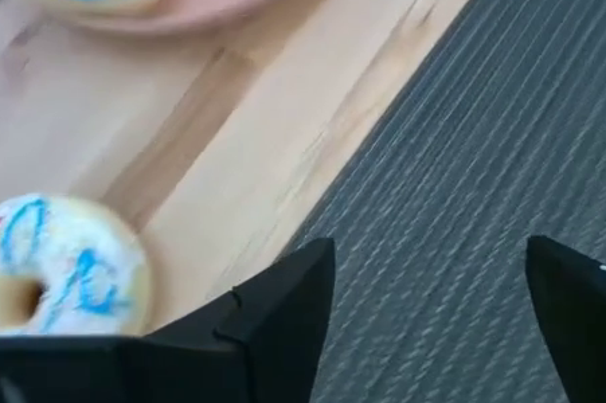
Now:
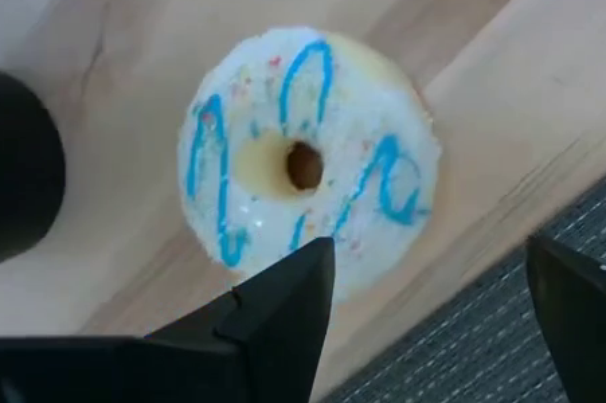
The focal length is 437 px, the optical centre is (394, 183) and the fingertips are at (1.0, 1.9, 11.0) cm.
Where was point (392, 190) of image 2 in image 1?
[90, 289]
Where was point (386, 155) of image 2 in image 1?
[83, 264]
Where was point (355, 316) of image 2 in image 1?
out of view
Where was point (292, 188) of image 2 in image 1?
[24, 318]
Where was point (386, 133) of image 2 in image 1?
[83, 249]
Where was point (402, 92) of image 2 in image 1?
[99, 220]
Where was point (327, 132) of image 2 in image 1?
[42, 260]
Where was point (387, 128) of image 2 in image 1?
[85, 245]
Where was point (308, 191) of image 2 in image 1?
[33, 314]
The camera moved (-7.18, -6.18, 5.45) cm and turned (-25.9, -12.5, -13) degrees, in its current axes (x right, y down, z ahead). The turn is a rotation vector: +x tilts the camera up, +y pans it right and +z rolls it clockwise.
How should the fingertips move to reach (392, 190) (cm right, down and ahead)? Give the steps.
In image 1: (90, 289)
Lens distortion: small
Corrected for the turn = (90, 289) rotated by (25.9, 12.5, 13) degrees = (217, 33)
Disparity in x = 217 − 392 = -175 px
Pixels from centre = 217 − 394 = -177 px
Depth = (focal length × move right − pixels from centre × move ahead) / disparity = (437 × (-7.18) − (-177) × 5.45) / (-175) = (-3137.66 − (-964.65)) / (-175) = -2173.01 / (-175) = 12.4 cm
Right of the camera = (x − centre x) × depth / focal length = (392 − 394) × 12.4 / 437 = -0.1 cm
Down from the camera = (y − centre y) × depth / focal length = (190 − 183) × 12.4 / 437 = 0.2 cm
Offset = (right, down, depth) − fingertips = (-0.1, 0.2, 12.4) − (1.0, 1.9, 11.0) = (-1.1, -1.7, 1.4) cm
Between the fingers? no
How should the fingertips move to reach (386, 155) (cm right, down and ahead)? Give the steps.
In image 1: (83, 264)
Lens distortion: small
Corrected for the turn = (83, 264) rotated by (25.9, 12.5, 13) degrees = (210, 8)
Disparity in x = 210 − 386 = -176 px
Pixels from centre = 210 − 394 = -184 px
Depth = (focal length × move right − pixels from centre × move ahead) / disparity = (437 × (-7.18) − (-184) × 5.45) / (-176) = (-3137.66 − (-1002.8)) / (-176) = -2134.86 / (-176) = 12.1 cm
Right of the camera = (x − centre x) × depth / focal length = (386 − 394) × 12.1 / 437 = -0.2 cm
Down from the camera = (y − centre y) × depth / focal length = (155 − 183) × 12.1 / 437 = -0.8 cm
Offset = (right, down, depth) − fingertips = (-0.2, -0.8, 12.1) − (1.0, 1.9, 11.0) = (-1.2, -2.7, 1.1) cm
Between the fingers? no
